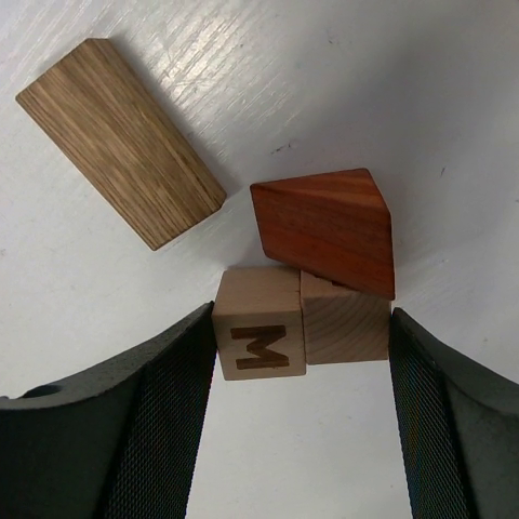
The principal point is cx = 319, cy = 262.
[request] Express the location of the reddish-brown wedge relative to the camera as a 3D vector in centimeters, with the axes being x right, y forward, z up.
[reply] (0.4, 12.9, 1.0)
